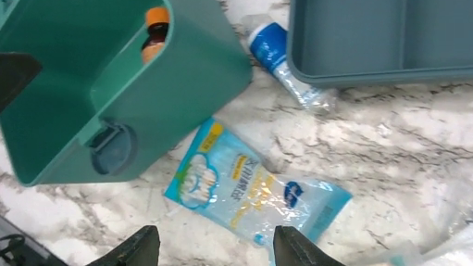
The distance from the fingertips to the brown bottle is 28.3 cm.
